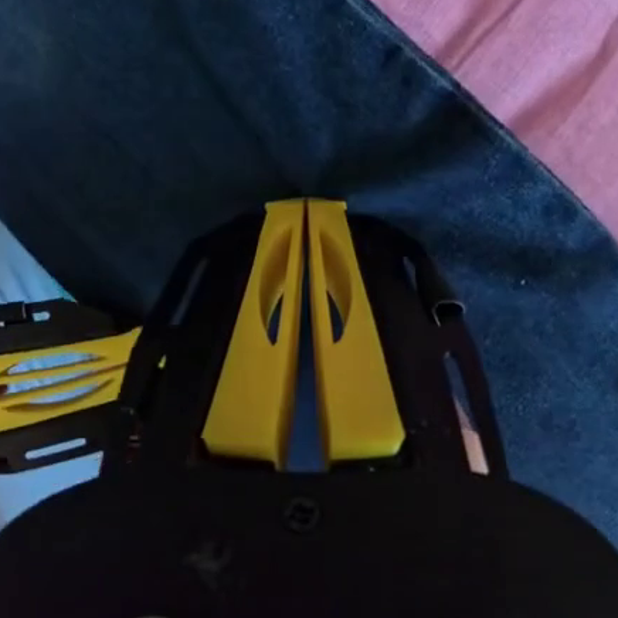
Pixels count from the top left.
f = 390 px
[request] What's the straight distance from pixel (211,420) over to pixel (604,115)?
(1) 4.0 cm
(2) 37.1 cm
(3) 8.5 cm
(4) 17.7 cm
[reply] (4) 17.7 cm
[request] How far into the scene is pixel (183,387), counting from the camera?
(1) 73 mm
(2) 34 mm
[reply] (1) 73 mm
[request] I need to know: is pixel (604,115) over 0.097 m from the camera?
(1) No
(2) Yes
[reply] (2) Yes
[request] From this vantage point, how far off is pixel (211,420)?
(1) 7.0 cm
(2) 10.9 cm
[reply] (1) 7.0 cm
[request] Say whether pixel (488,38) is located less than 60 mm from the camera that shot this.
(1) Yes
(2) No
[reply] (2) No
